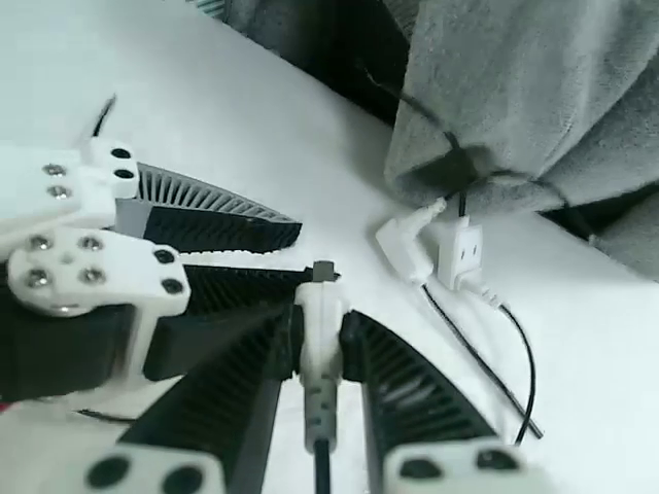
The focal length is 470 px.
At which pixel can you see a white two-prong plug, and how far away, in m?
(317,345), 0.128 m

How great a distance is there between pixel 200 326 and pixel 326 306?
3.6cm

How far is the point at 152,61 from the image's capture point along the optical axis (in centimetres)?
48.7

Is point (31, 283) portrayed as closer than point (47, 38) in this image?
Yes

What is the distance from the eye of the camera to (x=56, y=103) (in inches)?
16.15

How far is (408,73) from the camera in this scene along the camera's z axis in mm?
368

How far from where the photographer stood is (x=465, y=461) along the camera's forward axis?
0.08 metres

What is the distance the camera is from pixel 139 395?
0.901 feet

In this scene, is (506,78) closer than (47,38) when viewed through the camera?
Yes

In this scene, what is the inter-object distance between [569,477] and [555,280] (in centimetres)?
18.0

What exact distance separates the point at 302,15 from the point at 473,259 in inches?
12.88

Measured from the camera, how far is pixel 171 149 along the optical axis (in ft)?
1.35

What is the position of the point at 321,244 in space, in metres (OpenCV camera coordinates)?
(-0.002, 0.003, 0.388)

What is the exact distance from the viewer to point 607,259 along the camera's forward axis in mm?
477

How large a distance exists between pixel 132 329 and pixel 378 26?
441mm

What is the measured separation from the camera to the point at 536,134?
0.32 meters

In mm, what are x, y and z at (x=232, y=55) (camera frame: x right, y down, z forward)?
(-105, -213, 536)
